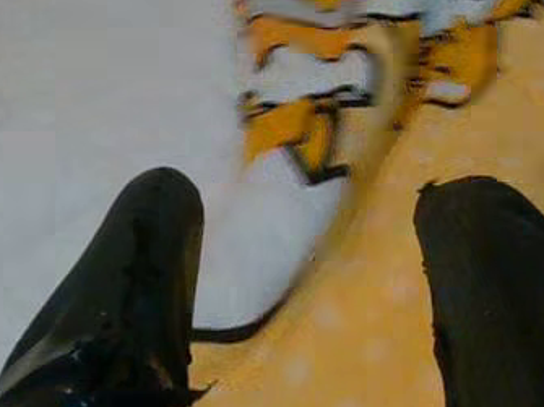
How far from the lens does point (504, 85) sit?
39.4 centimetres

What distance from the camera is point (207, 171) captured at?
38.1 cm

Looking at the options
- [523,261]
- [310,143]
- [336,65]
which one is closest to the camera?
[523,261]

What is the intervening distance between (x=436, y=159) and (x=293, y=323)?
4.96 inches

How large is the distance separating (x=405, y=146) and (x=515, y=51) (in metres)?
0.13

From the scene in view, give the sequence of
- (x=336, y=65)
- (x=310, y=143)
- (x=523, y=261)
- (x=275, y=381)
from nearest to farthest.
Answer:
(x=523, y=261)
(x=275, y=381)
(x=310, y=143)
(x=336, y=65)

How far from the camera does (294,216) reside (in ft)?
1.00

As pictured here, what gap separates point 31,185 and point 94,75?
0.12 m

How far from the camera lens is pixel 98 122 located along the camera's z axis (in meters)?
0.42

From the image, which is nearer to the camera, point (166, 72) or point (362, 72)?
point (362, 72)

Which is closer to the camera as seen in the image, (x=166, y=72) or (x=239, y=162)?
(x=239, y=162)

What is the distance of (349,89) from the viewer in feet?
1.16

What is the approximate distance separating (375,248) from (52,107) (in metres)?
0.26

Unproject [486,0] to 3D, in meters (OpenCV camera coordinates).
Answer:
(0.158, -0.149, 0.475)

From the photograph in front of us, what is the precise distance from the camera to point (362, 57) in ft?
1.26

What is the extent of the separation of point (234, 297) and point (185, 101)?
7.32 inches

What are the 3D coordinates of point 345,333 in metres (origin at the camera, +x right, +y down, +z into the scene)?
(0.029, 0.051, 0.264)

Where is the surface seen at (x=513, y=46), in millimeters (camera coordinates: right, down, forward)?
(159, -103, 426)

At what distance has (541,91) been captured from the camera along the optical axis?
0.39 m

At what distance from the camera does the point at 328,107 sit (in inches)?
13.59

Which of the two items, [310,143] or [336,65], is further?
[336,65]

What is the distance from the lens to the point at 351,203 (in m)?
0.31

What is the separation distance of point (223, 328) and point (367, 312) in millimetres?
60
